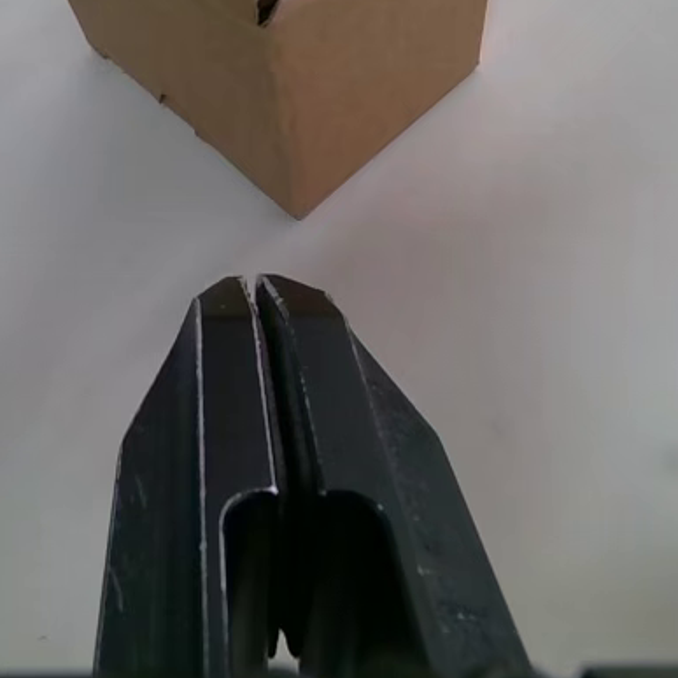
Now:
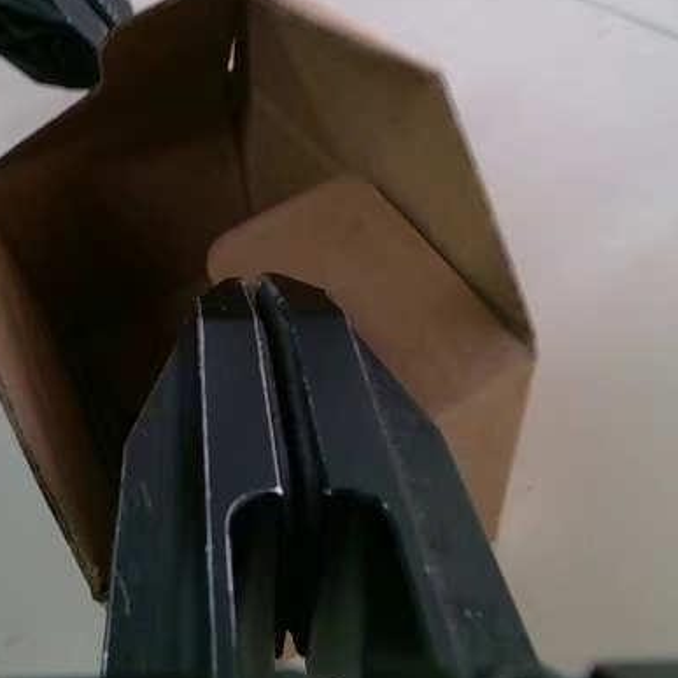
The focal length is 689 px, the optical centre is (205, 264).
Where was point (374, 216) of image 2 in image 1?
out of view
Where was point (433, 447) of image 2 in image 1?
on the gripper
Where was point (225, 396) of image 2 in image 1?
on the gripper
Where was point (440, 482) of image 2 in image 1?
on the gripper
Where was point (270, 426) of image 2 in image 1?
on the gripper
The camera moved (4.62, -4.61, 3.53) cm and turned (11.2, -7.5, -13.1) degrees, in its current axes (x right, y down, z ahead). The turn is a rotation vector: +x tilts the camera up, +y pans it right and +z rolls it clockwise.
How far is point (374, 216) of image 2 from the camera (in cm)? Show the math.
Match in image 1: out of view, so can't triangulate
Depth ~ 11.3 cm
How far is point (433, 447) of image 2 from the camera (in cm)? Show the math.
Match in image 1: it moves with the camera, so can't triangulate
Depth ~ 6.3 cm
